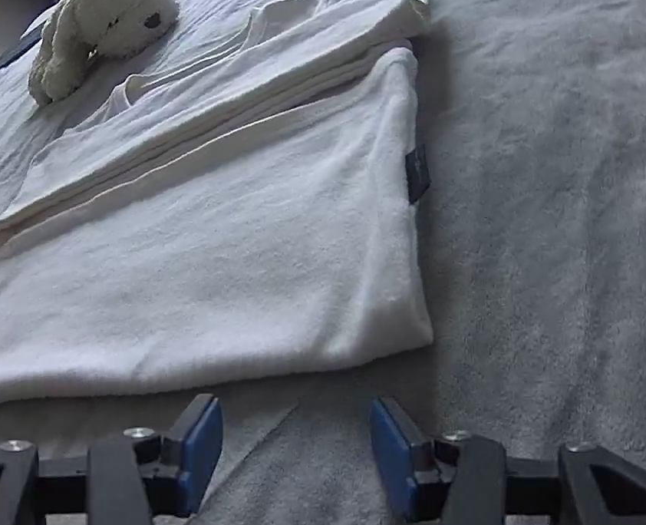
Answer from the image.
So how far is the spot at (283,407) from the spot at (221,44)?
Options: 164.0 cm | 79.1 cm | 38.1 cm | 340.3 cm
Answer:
38.1 cm
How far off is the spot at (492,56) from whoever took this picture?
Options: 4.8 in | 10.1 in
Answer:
10.1 in
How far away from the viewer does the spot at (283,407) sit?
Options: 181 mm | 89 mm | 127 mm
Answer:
181 mm
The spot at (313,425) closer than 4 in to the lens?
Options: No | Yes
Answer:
No
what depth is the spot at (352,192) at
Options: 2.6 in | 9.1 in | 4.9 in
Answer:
9.1 in
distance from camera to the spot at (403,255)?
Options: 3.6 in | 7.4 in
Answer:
7.4 in
